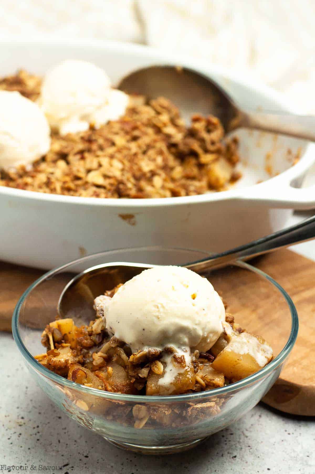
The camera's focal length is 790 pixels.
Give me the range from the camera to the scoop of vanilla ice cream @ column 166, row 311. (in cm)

35.5

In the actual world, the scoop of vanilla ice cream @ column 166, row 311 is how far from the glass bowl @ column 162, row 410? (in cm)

4.7

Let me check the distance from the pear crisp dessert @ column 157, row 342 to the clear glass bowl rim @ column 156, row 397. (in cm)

3.7

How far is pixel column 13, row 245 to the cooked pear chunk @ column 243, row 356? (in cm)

17.8

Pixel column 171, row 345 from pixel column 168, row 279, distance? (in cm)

3.2

